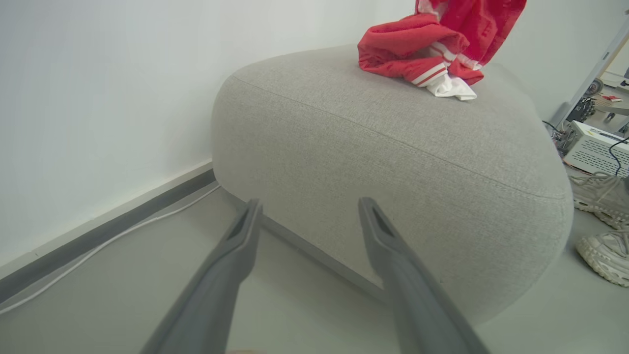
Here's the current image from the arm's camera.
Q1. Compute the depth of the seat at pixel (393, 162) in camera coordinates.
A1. 288 mm.

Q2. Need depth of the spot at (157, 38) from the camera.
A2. 405 mm.

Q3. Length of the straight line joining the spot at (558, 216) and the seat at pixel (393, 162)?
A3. 184 mm.

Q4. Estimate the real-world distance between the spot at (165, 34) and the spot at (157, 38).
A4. 18 mm.

